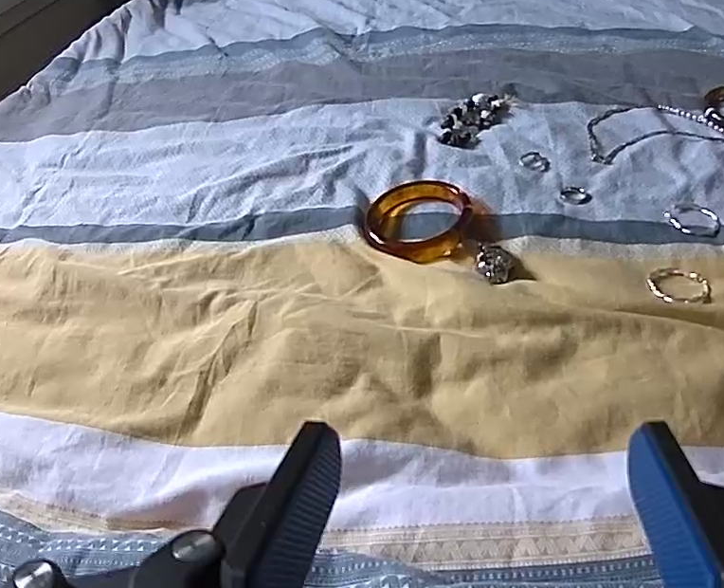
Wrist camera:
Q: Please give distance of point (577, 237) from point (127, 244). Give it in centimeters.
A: 34.6
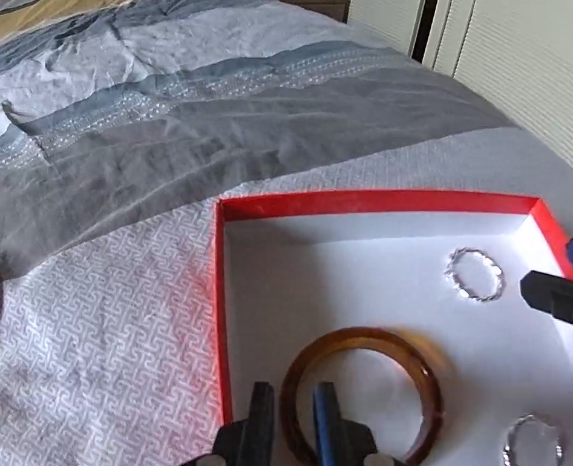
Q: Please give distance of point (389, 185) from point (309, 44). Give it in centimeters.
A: 33.1
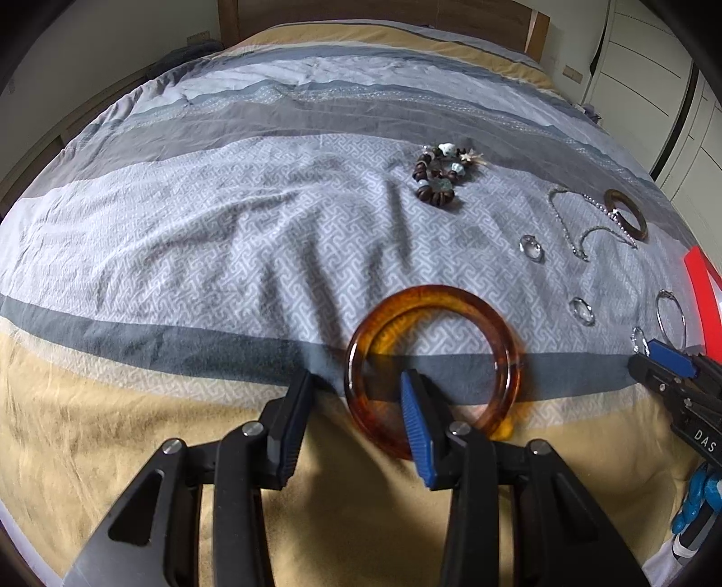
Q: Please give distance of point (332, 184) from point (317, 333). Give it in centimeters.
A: 10.1
